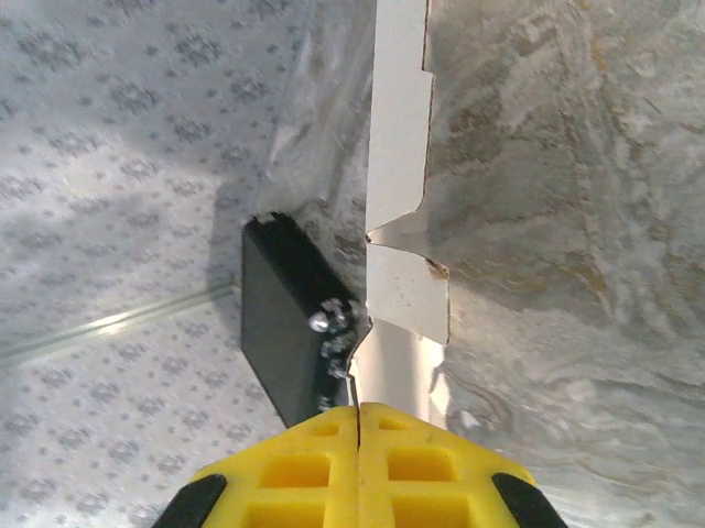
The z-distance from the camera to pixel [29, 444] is 73cm.
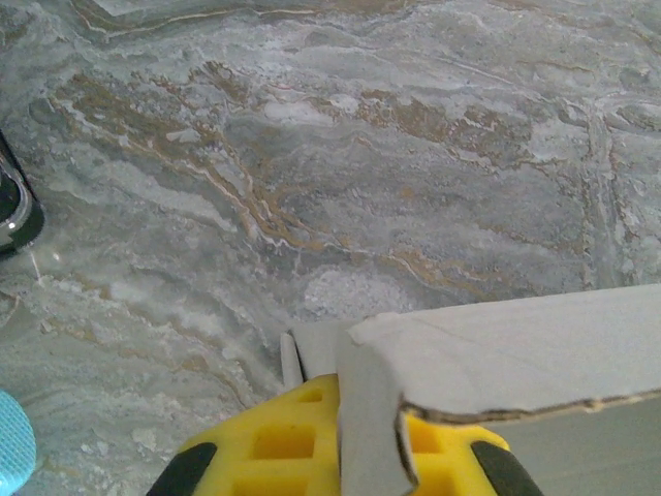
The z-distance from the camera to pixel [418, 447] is 6cm.
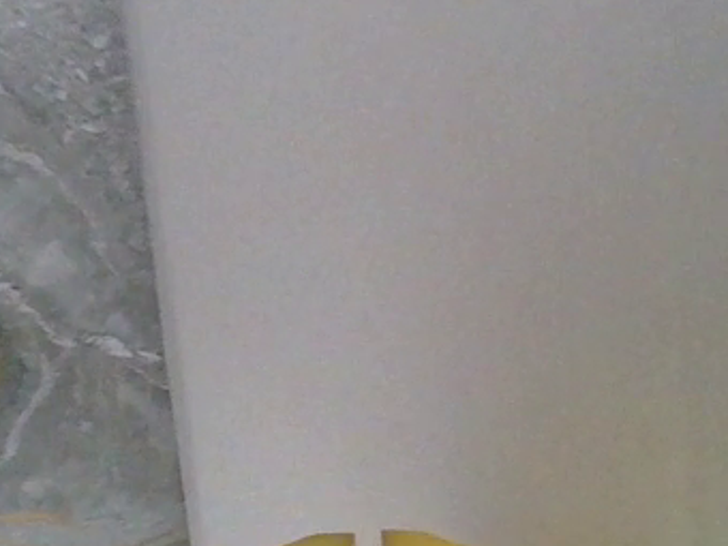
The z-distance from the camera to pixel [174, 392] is 18cm.
